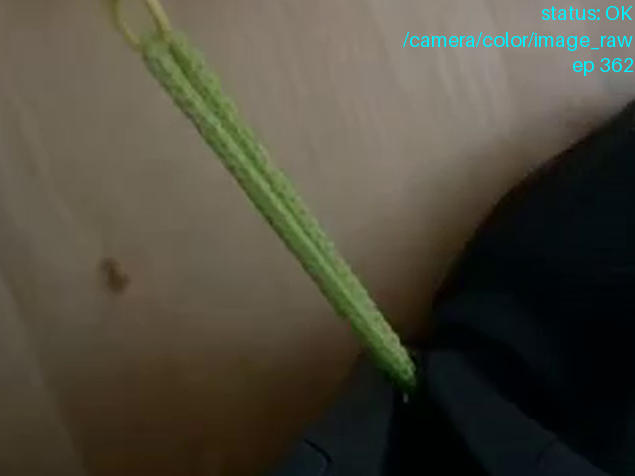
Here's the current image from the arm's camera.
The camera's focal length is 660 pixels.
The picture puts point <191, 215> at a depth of 12 cm.
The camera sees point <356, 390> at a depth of 9 cm.
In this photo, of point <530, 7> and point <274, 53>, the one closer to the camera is point <274, 53>.
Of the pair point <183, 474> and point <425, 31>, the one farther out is point <425, 31>.
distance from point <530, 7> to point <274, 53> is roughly 9 cm
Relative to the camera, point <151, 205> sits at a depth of 12 cm.
